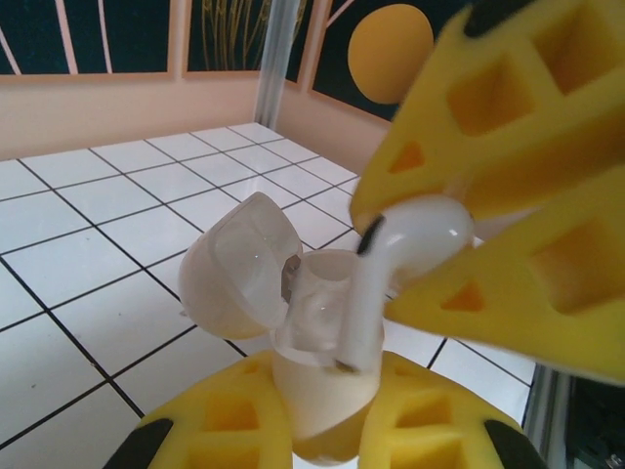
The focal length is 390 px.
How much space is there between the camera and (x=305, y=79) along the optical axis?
0.864 metres

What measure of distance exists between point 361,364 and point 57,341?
35.8cm

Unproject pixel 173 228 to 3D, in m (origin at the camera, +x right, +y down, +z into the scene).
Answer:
(-0.178, -0.011, 0.500)

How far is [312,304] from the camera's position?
7.9 cm

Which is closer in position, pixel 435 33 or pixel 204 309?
pixel 204 309

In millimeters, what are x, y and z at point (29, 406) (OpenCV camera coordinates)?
(-207, 126, 282)

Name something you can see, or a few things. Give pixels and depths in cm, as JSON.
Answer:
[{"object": "charging case", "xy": [317, 386], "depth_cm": 6.4}]

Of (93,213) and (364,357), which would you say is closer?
(364,357)

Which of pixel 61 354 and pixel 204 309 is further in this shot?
pixel 61 354

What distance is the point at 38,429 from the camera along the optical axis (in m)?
0.271

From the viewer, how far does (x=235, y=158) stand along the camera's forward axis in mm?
718

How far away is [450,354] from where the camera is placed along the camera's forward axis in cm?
43.2

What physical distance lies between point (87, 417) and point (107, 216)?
27.5cm

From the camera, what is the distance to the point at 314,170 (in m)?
0.764

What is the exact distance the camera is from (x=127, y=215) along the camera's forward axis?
0.498 meters

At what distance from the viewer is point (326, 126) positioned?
0.870m

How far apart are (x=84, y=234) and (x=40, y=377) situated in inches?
7.67

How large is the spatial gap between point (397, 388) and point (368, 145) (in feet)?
2.611
